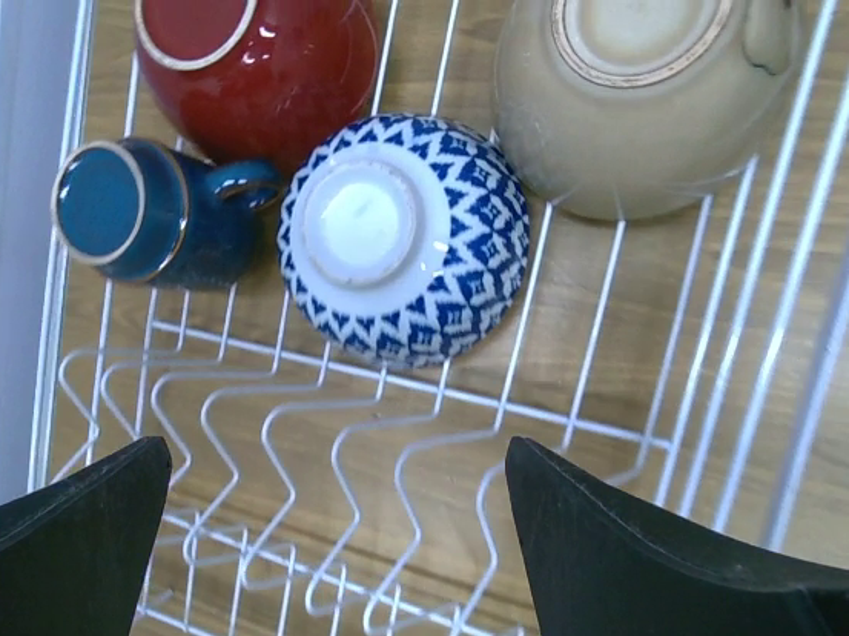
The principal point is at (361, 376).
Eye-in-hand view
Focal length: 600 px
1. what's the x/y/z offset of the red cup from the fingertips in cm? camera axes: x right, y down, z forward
[-3.9, -14.4, 10.1]
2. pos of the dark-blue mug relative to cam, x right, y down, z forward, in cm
[-8.4, -6.5, 24.3]
